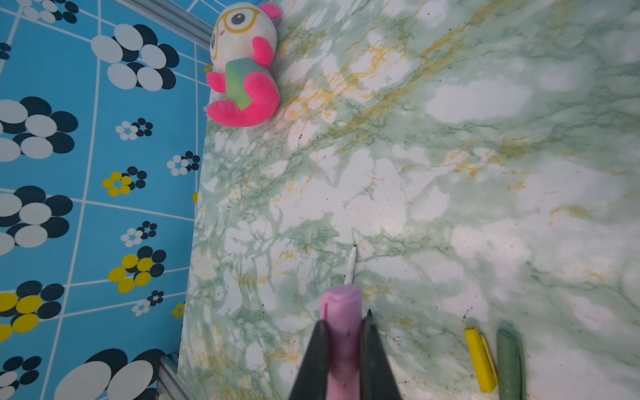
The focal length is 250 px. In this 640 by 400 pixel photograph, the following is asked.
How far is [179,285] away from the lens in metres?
0.651

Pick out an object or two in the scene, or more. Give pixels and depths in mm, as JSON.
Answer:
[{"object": "plush toy", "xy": [244, 70], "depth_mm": 373}, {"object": "pink cap", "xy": [341, 309], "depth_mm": 88}]

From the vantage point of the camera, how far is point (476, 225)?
21.0cm

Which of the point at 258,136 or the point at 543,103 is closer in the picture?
the point at 543,103

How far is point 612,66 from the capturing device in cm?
15.7

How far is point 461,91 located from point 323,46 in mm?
212

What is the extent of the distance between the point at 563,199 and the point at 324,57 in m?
0.311

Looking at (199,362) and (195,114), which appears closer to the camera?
(199,362)

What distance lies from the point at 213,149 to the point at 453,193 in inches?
19.39

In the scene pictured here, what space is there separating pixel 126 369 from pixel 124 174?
15.27 inches

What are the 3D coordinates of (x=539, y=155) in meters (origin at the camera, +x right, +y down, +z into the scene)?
(0.171, -0.032, 0.183)

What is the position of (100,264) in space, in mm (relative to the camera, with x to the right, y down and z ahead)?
(-431, 118, 543)

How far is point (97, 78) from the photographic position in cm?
51.7

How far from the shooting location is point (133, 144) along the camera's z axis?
565mm

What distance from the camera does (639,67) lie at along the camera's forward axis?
149 mm

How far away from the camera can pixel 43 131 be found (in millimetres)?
474

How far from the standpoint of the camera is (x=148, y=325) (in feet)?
2.008
